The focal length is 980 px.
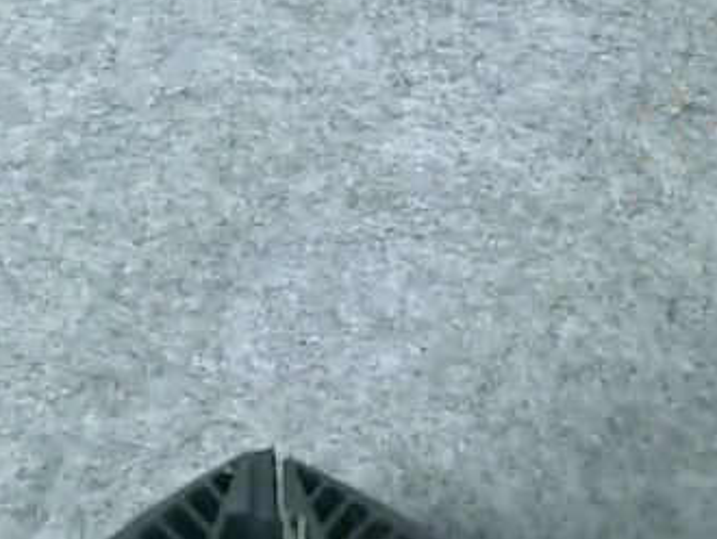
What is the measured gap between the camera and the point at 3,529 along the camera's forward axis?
0.185 meters

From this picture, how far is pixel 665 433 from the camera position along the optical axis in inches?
7.94

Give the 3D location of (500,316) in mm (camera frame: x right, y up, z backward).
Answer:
(31, -10, -215)

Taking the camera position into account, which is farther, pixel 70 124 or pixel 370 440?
pixel 70 124

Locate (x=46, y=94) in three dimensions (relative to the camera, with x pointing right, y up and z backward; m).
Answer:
(-0.078, 0.043, -0.245)

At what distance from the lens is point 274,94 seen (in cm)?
24.8

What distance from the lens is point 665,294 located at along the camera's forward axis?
0.220m

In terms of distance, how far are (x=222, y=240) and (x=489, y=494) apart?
8.2 centimetres

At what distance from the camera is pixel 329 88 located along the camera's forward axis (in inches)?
9.86

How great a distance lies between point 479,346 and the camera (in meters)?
0.211

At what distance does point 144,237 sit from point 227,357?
37 millimetres

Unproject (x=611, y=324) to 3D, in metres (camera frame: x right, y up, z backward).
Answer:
(0.055, -0.012, -0.215)

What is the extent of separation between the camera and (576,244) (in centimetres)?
22.7

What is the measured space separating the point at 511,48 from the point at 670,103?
4.3 cm

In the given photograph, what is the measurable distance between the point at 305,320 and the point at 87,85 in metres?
0.088

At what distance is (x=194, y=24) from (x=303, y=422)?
11.8cm

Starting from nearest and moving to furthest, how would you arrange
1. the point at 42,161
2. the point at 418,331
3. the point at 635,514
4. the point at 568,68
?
the point at 635,514 → the point at 418,331 → the point at 42,161 → the point at 568,68

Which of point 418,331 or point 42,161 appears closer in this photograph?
point 418,331

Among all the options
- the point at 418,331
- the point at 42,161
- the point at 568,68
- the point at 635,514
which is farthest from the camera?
the point at 568,68

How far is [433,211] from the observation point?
23.1cm

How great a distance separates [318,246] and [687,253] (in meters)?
0.085

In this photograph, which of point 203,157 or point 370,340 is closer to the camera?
point 370,340

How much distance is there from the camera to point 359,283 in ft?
0.717
